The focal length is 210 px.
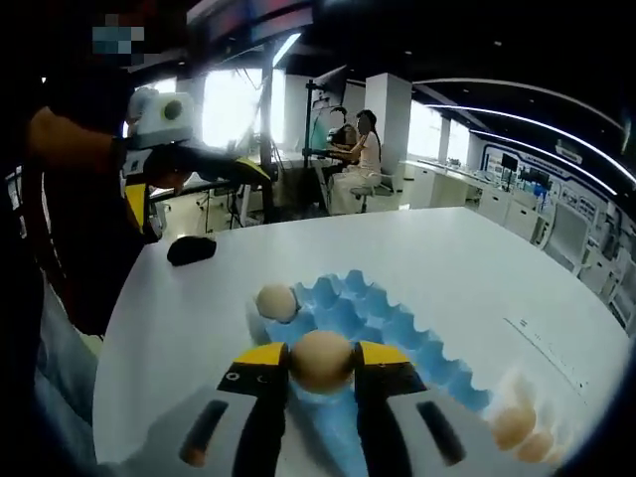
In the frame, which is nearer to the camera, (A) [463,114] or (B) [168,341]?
(B) [168,341]

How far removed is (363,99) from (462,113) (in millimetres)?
3372

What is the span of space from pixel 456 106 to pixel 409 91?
6.598 ft

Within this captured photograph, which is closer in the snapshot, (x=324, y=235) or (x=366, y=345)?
(x=366, y=345)

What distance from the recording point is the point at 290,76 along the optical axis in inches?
130.57

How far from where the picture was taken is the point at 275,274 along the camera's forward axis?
0.308m

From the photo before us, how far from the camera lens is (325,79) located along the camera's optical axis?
4.232 ft

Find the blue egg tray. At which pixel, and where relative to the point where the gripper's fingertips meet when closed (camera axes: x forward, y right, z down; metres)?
(417, 338), offset (0.051, 0.088, 0.041)

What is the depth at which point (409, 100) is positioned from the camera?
3384mm

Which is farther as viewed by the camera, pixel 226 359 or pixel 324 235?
pixel 324 235

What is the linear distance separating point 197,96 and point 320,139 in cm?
330.0

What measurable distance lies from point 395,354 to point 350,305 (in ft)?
0.412

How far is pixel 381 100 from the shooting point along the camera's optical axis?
3292mm

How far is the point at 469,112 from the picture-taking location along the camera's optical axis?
4038 millimetres

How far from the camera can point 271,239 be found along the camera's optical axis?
0.406 m

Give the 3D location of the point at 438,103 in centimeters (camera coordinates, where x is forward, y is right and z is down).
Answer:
(420.7, 337.5, -394.6)

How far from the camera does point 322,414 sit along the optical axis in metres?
0.111

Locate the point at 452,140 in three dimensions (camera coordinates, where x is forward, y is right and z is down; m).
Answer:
(4.920, 4.119, -3.173)
